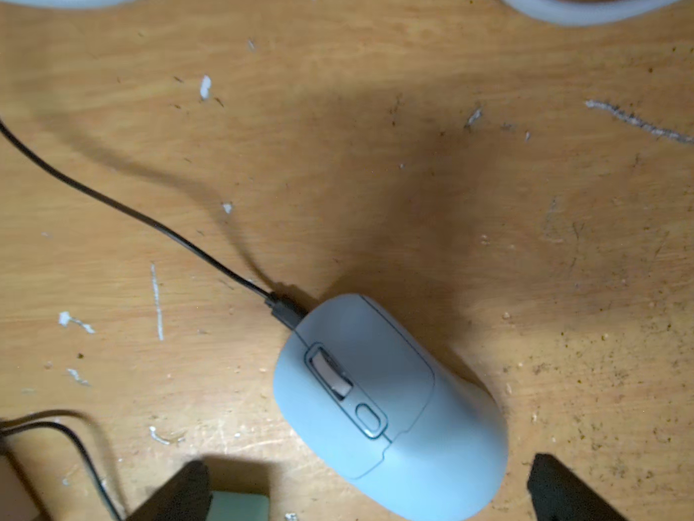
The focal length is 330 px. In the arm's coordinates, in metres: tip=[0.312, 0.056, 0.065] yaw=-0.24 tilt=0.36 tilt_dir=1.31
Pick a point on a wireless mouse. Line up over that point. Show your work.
Wireless mouse: at (404, 428)
Spot straight below the gripper: (363, 428)
Gap right in the picture ≈ 0.014 m
Gap up in the picture ≈ 0.001 m
Picture right, in the arm's axes = (cos(yaw), sin(yaw)) = (cos(-0.24), sin(-0.24)) = (0.971, -0.238)
Picture up, in the arm's axes = (-sin(yaw), cos(yaw)) = (0.238, 0.971)
Move = gap right × picture right + gap up × picture up = 0.014 × (0.971, -0.238) + 0.001 × (0.238, 0.971) = (0.014, -0.002) m
New position = tip + move = (0.312, 0.056) + (0.014, -0.002) = (0.326, 0.054) m
Length of the move = √(0.014² + (-0.002)²) = 0.014 m
Already lined up (within 0.02 m)? 0.014 < 0.02, so yes
